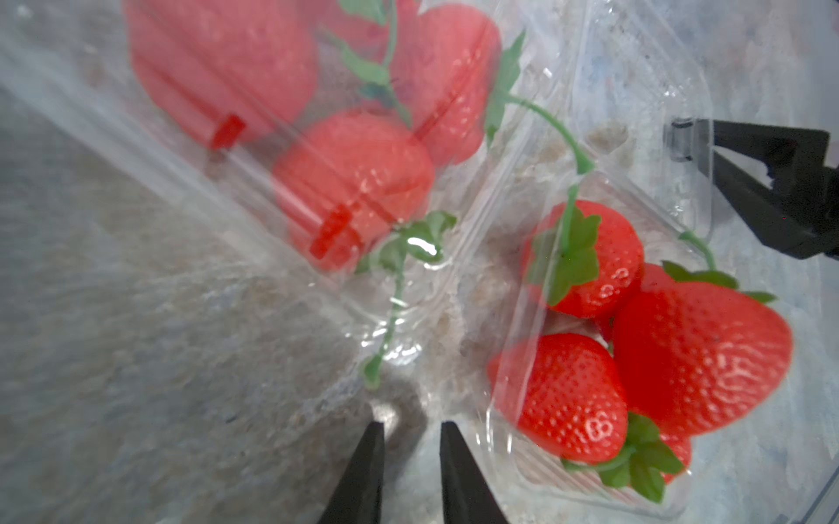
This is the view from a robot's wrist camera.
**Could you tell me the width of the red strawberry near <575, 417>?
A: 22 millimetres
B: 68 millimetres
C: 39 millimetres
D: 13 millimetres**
C

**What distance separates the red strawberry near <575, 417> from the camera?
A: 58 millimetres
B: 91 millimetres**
B

